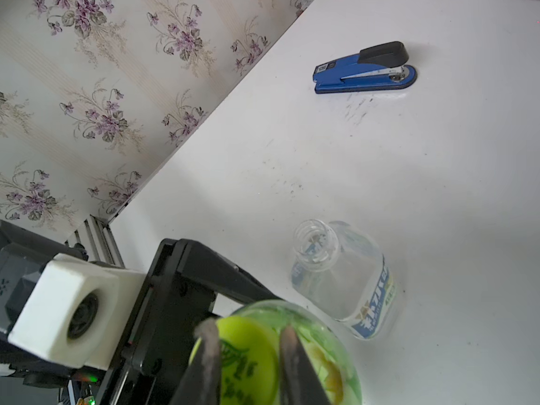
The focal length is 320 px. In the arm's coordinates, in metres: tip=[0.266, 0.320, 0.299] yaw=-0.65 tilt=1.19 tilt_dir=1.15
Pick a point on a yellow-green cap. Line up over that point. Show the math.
Yellow-green cap: at (246, 376)
Spot straight below the gripper: (250, 347)
Error right in the image ≈ -0.002 m
Error up in the image ≈ -0.007 m
Image right, in the arm's axes = (cos(yaw), sin(yaw)) = (cos(-0.65), sin(-0.65)) = (0.796, -0.605)
Image up, in the arm's axes = (-sin(yaw), cos(yaw)) = (0.605, 0.796)
Move = error right · image right + error up · image up = -0.002 · (0.796, -0.605) + (-0.007) · (0.605, 0.796) = (-0.006, -0.004) m
New position = tip + move = (0.266, 0.320) + (-0.006, -0.004) = (0.260, 0.316) m
Length of the move = √((-0.006)² + (-0.004)²) = 0.007 m
Lined up already (within 0.02 m)? 0.007 < 0.02, so yes
